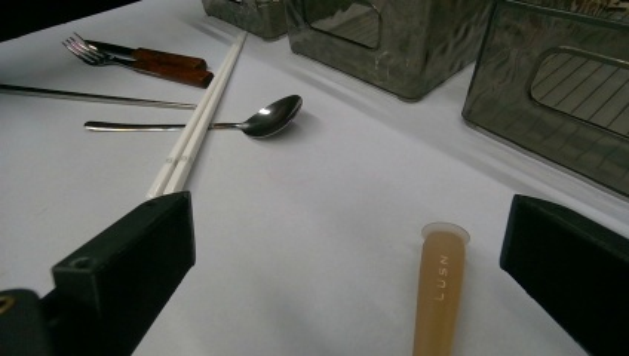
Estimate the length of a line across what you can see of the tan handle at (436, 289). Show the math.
True size ~ 1.6 cm
Edges: (418, 288), (461, 292)
Apparent size = sqrt((461 - 418)**2 + (292 - 288)**2) = 43 px
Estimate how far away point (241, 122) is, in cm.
24.5
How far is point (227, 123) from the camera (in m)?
0.241
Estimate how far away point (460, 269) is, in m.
0.134
